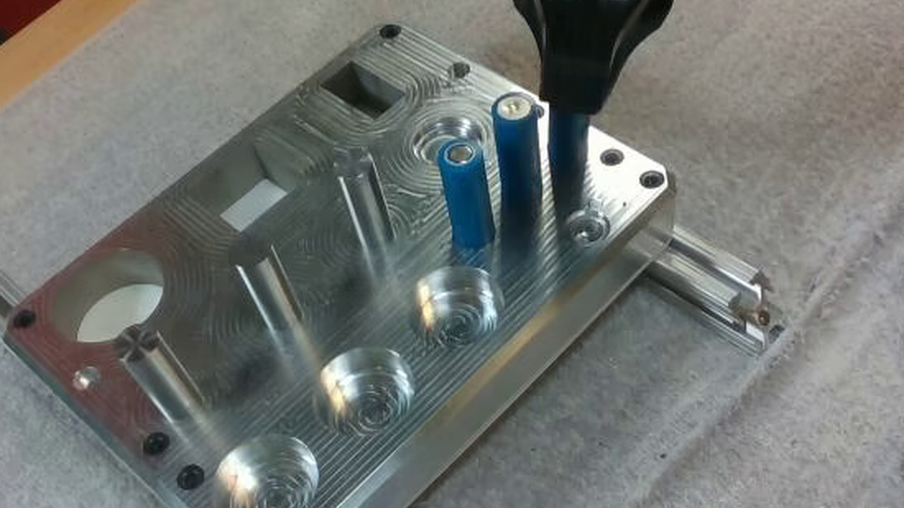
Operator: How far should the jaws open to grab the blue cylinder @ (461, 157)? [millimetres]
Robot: 16mm
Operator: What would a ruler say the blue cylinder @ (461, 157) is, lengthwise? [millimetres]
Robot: 45mm
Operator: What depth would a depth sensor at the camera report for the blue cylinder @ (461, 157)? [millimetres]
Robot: 374mm
